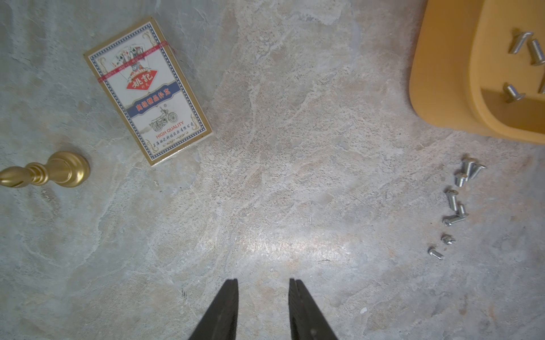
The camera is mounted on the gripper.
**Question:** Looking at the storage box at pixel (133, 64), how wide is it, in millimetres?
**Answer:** 56 millimetres

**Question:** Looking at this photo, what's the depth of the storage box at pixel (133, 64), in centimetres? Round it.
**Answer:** 14 centimetres

